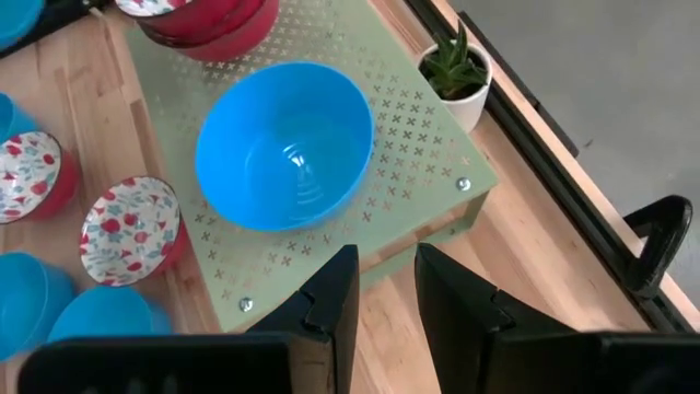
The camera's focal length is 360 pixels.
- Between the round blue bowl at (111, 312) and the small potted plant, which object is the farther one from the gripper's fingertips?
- the round blue bowl
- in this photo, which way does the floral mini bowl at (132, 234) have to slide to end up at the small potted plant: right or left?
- right
